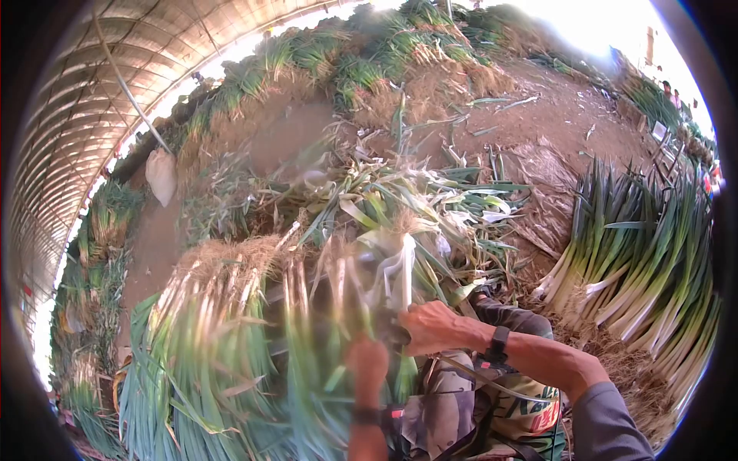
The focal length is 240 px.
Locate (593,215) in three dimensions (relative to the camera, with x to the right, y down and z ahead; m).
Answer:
(0.860, -0.093, 0.596)

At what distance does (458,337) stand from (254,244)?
0.626 metres

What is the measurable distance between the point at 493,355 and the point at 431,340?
0.104 metres

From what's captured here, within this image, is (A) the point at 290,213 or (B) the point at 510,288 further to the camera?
(A) the point at 290,213

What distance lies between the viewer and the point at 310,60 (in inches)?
65.44

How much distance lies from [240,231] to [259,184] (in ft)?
1.058

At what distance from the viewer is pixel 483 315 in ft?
1.988

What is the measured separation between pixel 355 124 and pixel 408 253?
118.2cm

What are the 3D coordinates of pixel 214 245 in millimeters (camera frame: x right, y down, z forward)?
(-504, 16, 653)

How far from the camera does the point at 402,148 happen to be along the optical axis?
123.8cm

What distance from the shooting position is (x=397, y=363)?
1.528 ft

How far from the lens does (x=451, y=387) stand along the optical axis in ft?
1.230

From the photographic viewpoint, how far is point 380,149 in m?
1.303

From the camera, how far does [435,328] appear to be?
13.36 inches

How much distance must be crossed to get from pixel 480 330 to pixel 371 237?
41.3 cm

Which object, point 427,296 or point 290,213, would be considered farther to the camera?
point 290,213

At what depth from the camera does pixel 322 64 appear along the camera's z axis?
1652 millimetres

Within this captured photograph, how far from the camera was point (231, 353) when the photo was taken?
1.659 feet

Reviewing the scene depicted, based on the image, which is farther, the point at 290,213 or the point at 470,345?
the point at 290,213

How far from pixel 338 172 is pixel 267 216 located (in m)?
0.452

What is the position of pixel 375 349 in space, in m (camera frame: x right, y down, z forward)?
(0.012, 0.218, 0.438)

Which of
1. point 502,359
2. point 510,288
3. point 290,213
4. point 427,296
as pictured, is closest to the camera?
point 502,359

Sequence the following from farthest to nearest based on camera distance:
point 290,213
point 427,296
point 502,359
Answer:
point 290,213, point 427,296, point 502,359
